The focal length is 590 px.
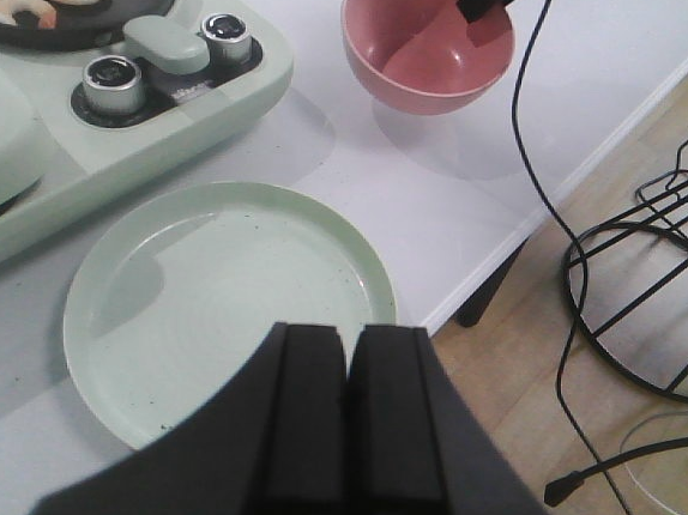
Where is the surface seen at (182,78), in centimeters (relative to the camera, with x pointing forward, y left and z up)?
(38.0, 10.5, 11.6)

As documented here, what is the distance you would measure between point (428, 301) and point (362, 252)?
55mm

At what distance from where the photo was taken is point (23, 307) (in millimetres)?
341

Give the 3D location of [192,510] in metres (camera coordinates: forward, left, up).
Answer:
(0.064, 0.016, -0.027)

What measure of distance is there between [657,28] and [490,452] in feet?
2.275

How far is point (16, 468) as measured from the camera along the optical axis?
11.65 inches

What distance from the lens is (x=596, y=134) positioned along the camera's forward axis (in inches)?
20.25

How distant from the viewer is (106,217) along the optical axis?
382mm

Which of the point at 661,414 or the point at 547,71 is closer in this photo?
the point at 547,71

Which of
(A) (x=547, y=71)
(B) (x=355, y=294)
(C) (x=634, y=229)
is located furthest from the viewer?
(C) (x=634, y=229)

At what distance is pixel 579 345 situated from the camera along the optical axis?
1.307 m

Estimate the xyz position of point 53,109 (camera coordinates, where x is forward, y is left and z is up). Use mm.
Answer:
(351, 173, 88)

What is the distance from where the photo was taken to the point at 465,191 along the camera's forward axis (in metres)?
0.453

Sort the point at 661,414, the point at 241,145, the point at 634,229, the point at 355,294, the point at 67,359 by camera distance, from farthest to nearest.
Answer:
1. the point at 634,229
2. the point at 661,414
3. the point at 241,145
4. the point at 355,294
5. the point at 67,359

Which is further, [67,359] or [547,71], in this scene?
[547,71]

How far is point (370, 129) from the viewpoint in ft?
1.554

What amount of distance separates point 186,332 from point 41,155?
0.400 feet

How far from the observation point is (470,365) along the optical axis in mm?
1242

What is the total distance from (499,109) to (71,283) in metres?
0.368

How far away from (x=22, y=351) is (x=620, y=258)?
1.417 m

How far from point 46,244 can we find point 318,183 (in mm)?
182

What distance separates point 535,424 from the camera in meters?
1.192
